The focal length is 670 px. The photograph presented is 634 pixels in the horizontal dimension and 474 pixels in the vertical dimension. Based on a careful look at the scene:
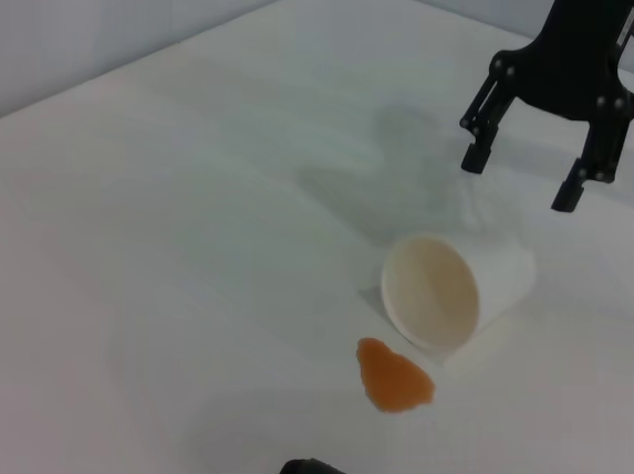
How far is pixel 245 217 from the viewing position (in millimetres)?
485

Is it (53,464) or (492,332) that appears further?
(492,332)

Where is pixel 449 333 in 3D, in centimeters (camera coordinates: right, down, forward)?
(8.1, 5.9, 41.5)

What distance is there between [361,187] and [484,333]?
16.6cm

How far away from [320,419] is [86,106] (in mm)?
350

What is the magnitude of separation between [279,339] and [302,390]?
0.126 ft

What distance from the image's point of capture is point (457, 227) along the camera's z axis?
525mm

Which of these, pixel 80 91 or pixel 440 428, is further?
pixel 80 91

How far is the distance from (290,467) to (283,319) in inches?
4.59

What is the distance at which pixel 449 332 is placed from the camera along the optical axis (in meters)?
0.41

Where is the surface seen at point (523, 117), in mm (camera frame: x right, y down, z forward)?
(214, -124, 705)

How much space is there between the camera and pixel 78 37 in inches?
22.75

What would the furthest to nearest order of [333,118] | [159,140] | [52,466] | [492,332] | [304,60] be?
[304,60] → [333,118] → [159,140] → [492,332] → [52,466]

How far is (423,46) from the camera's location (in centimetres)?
81.1

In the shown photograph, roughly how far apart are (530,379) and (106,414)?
0.803 feet

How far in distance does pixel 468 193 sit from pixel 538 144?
5.58 inches

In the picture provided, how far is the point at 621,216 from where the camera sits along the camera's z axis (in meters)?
0.58

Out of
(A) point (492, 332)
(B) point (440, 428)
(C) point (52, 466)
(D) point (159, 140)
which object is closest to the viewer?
(C) point (52, 466)

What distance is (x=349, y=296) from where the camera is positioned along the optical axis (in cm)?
44.0

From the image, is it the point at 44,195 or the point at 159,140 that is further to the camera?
the point at 159,140

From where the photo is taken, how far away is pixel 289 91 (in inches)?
25.85

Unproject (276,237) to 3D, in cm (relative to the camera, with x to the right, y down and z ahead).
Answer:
(-2.9, 0.0, 47.4)

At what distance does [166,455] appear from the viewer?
326 millimetres
